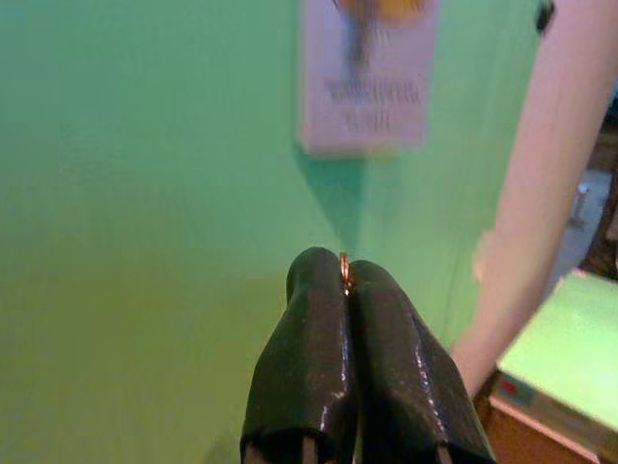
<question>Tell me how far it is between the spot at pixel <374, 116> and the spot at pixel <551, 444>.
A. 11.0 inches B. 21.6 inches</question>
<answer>B</answer>
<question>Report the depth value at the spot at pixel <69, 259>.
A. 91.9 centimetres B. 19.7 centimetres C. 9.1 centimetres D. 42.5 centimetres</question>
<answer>C</answer>
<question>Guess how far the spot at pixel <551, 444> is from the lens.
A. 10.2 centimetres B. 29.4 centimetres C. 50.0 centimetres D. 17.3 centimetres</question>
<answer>C</answer>
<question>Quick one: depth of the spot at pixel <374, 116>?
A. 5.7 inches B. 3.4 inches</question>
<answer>A</answer>
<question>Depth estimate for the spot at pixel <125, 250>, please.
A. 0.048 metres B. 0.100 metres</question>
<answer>B</answer>
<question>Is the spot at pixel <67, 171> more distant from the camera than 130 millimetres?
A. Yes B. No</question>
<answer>B</answer>
